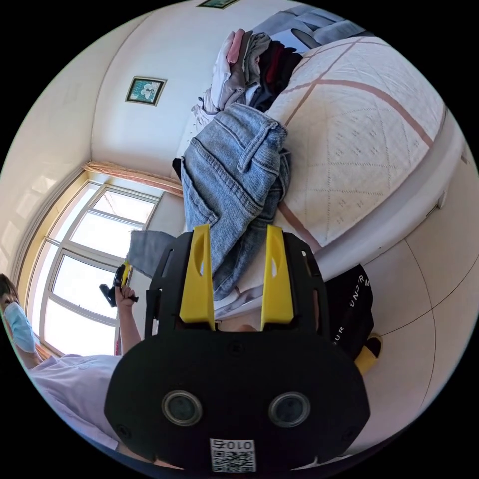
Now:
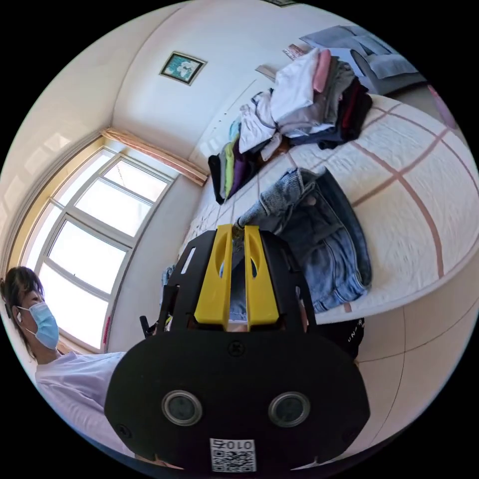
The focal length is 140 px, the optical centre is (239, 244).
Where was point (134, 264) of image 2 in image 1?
[133, 285]
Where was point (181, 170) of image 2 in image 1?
[165, 187]
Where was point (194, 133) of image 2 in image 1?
[170, 150]
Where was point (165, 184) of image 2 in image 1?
[152, 205]
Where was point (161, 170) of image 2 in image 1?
[147, 192]
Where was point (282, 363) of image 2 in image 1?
on the gripper
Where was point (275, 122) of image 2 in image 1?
[217, 108]
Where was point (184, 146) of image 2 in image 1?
[163, 165]
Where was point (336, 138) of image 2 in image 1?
[266, 95]
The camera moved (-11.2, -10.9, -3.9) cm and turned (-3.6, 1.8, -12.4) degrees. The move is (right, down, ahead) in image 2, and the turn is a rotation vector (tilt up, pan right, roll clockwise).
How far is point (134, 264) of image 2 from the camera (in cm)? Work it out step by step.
Match in image 1: (133, 285)
Lens distortion: too large to triangulate
Estimated depth ≈ 122.7 cm
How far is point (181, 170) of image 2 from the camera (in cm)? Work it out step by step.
Match in image 1: (165, 187)
Lens distortion: too large to triangulate
Estimated depth ≈ 181.5 cm
